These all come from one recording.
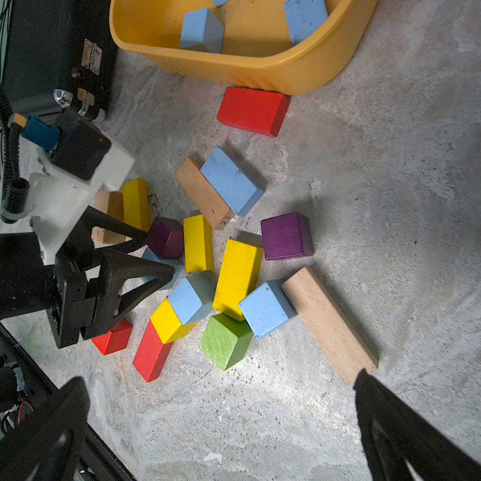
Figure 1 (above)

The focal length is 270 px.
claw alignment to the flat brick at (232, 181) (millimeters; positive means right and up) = [13, 22]
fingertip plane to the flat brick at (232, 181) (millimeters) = 173
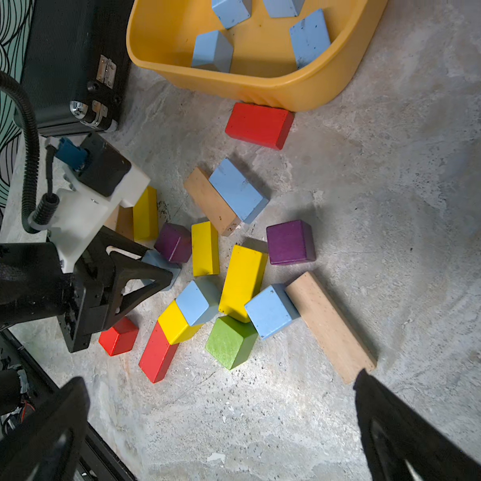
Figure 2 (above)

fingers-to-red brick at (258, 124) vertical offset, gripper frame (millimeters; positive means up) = 63
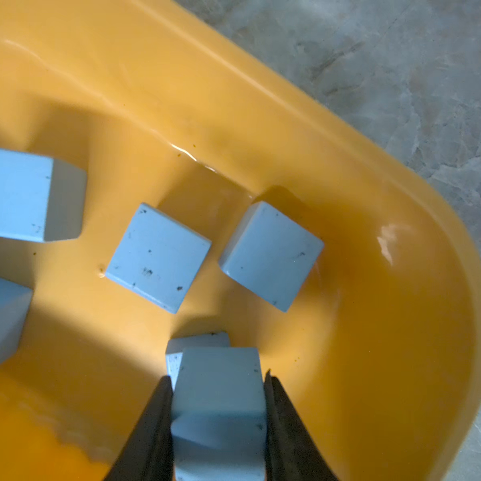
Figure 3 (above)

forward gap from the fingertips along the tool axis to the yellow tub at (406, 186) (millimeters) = 8
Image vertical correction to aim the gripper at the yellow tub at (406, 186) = up
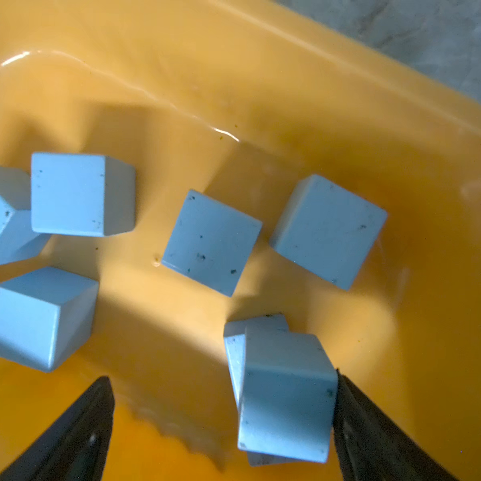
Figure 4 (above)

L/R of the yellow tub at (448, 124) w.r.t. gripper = right
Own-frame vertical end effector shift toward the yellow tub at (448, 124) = up
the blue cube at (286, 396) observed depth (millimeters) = 84
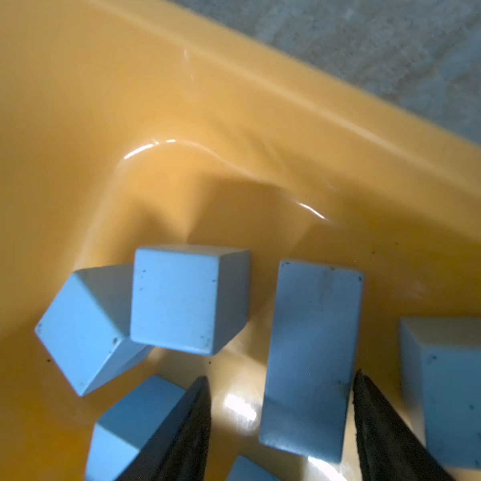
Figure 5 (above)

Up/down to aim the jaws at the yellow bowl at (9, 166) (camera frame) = up
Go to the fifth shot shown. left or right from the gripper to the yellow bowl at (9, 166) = left
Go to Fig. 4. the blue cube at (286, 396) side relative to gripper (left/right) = right
